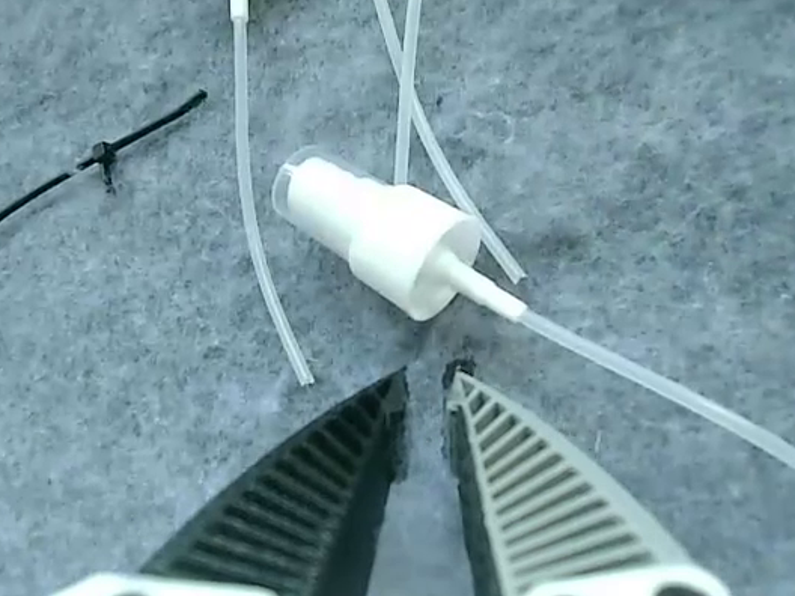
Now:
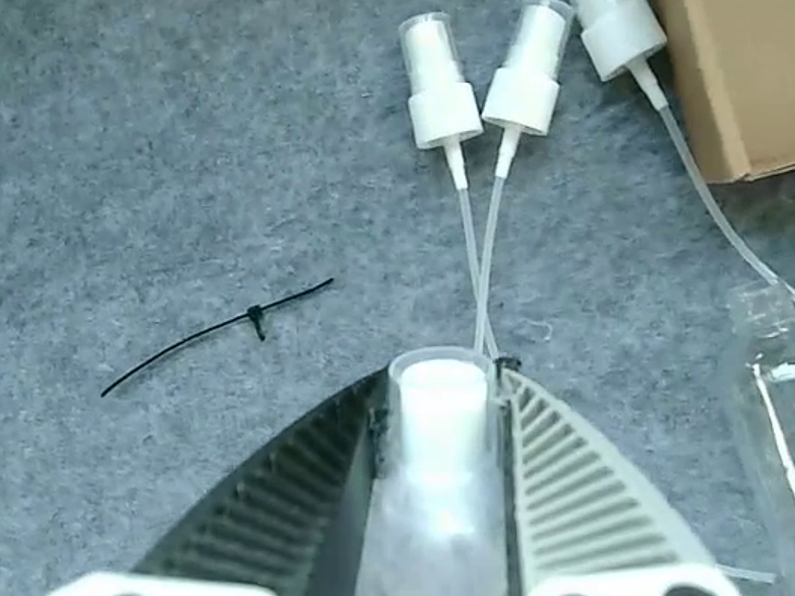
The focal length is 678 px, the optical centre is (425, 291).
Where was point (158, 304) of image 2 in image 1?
[3, 162]
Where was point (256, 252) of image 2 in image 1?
[123, 75]
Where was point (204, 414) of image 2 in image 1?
[33, 314]
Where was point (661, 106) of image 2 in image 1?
out of view
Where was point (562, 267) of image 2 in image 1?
[539, 30]
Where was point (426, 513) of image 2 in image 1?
out of view
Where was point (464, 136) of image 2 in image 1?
out of view
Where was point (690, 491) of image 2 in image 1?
[793, 431]
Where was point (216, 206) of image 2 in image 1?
[83, 23]
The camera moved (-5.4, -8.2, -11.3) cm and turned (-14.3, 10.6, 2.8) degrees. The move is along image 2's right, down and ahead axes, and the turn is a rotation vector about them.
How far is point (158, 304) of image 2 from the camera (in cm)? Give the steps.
Match in image 1: (3, 162)
Lens distortion: small
Without the rotation = (3, 162) rotated by (14.3, -10.6, -2.8) degrees = (-261, -34)
Parallax in x = -261 - 158 = -419 px
Pixels from centre = -261 - 425 = -686 px
Depth = (focal length × move right - pixels from centre × move ahead) / parallax = (678 × (-5.4) - (-686) × (-11.3)) / (-419) = (-3661.2 - 7751.8) / (-419) = -11413 / (-419) = 27.2 cm
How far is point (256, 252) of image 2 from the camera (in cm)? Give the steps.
Match in image 1: (123, 75)
Lens distortion: small
Without the rotation = (123, 75) rotated by (14.3, -10.6, -2.8) degrees = (-116, -151)
Parallax in y = -151 - 252 = -403 px
Pixels from centre = -151 - 291 = -442 px
Depth = (focal length × move down - pixels from centre × move ahead) / parallax = (678 × (-8.2) - (-442) × (-11.3)) / (-403) = (-5559.6 - 4994.6) / (-403) = -10554.2 / (-403) = 26.2 cm
